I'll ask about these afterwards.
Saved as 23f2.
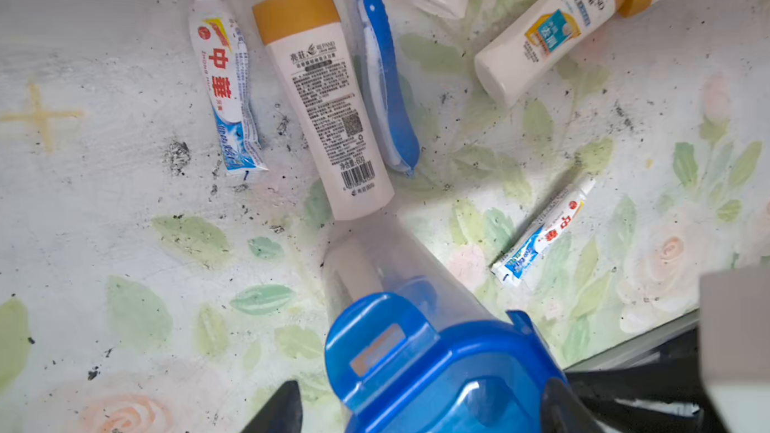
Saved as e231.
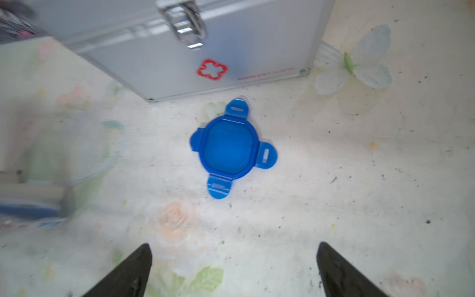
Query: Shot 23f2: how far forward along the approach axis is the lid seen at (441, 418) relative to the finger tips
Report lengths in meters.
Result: 0.016
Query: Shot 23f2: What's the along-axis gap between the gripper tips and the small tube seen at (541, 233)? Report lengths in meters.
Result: 0.181
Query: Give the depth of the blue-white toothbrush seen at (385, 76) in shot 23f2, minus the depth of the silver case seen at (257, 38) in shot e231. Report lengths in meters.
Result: 0.050
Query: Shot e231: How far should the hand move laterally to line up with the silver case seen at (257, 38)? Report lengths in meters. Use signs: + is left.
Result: -0.023
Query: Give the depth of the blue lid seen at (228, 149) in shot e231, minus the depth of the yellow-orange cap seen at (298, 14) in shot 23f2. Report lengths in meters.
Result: 0.046
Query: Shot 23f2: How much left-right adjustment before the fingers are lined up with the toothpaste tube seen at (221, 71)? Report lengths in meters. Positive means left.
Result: 0.104
